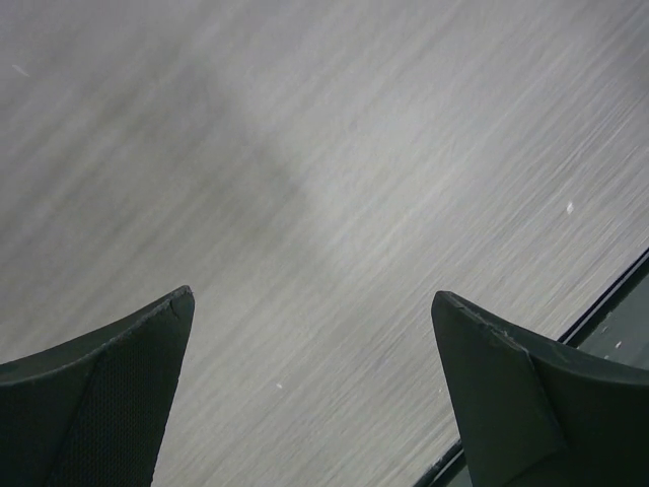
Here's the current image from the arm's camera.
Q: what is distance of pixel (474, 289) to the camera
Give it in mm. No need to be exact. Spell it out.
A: Three hundred thirty-five millimetres
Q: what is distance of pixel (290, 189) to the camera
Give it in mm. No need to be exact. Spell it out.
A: Two hundred seventy-eight millimetres
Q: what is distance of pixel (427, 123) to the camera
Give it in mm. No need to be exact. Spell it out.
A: Two hundred ninety-one millimetres
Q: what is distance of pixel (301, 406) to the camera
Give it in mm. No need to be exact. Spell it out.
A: Three hundred twenty-one millimetres
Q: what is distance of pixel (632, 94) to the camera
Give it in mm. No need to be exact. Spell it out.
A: Three hundred twenty-eight millimetres
